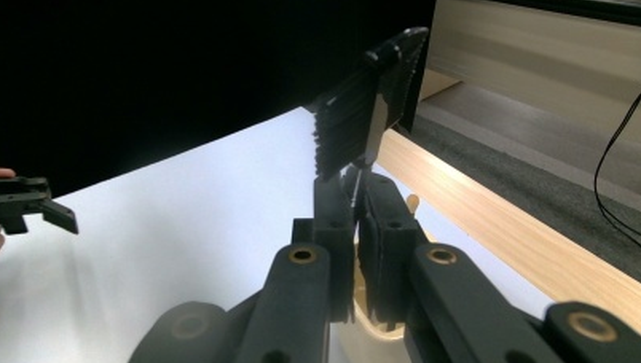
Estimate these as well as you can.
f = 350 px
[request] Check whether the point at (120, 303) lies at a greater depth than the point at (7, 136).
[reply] No
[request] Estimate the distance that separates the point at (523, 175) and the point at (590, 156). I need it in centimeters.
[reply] 31.2
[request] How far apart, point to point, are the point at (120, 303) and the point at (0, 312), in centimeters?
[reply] 13.4
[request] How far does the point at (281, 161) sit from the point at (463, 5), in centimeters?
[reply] 124.9
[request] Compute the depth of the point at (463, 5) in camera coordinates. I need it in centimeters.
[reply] 137.5
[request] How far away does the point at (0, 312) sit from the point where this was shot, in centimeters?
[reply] 37.7
